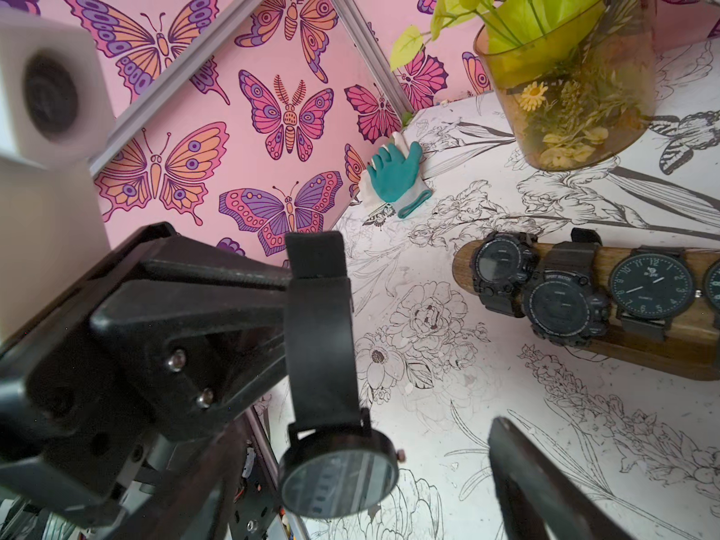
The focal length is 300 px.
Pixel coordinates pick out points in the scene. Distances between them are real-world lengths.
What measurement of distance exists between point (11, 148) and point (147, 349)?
58 mm

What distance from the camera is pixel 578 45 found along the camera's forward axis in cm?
28.2

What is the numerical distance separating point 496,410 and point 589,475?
0.251ft

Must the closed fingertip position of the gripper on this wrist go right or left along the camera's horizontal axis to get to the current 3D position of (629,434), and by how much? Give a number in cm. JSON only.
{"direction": "right", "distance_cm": 19.6}

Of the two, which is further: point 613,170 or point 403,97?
point 403,97

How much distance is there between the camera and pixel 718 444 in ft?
0.637

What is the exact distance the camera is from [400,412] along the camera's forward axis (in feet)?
1.130

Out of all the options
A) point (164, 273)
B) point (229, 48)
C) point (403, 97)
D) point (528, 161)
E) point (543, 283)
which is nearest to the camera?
point (164, 273)

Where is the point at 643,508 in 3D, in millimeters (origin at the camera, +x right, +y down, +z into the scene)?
(187, 146, 200)

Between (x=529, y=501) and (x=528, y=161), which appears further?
(x=528, y=161)

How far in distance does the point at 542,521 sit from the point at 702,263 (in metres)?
0.204

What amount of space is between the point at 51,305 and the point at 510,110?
43.5 cm

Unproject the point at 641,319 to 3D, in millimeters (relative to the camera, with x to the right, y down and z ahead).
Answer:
(178, 29, 189)

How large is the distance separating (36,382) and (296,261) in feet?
0.233

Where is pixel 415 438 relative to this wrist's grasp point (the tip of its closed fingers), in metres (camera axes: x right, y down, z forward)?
(0.056, 0.114, 0.222)

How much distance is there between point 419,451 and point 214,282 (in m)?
0.279

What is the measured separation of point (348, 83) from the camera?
73.1cm

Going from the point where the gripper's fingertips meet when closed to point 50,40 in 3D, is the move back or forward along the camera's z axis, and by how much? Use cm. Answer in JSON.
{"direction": "back", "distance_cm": 2.0}

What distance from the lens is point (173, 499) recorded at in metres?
0.067

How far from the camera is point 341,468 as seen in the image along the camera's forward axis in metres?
0.088

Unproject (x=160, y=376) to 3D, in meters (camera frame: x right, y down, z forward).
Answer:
(-0.067, 0.033, 0.103)

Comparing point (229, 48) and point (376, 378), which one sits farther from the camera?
point (229, 48)

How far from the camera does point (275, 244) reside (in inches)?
28.35

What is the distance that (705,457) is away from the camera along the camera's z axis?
19.5cm

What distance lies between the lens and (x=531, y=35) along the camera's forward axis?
0.988 feet

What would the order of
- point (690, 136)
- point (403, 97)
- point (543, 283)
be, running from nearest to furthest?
point (543, 283)
point (690, 136)
point (403, 97)

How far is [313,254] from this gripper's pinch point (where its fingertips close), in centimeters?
5.7
